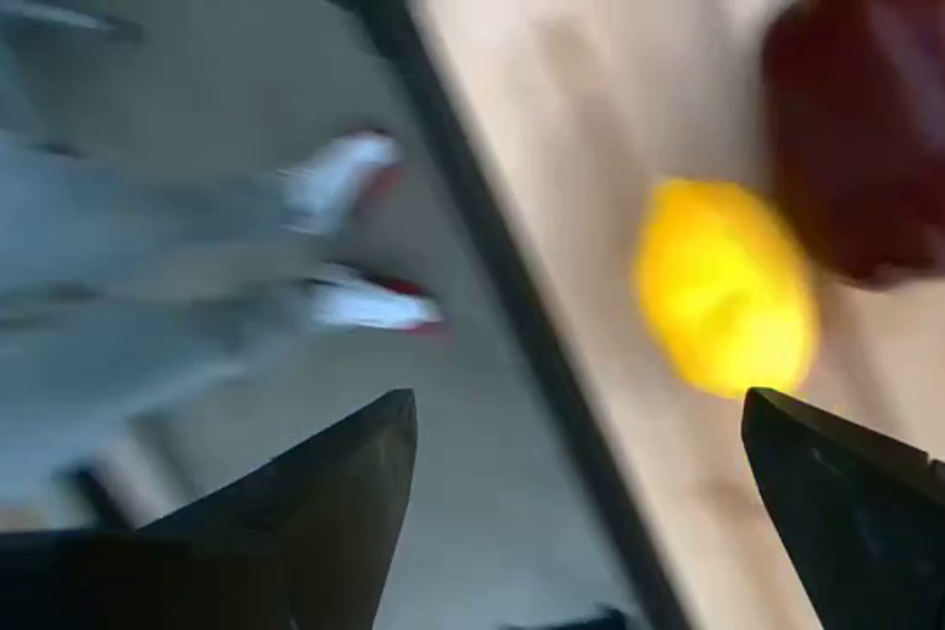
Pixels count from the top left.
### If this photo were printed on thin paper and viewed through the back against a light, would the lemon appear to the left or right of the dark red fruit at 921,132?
Right.

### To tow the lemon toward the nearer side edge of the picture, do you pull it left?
No.

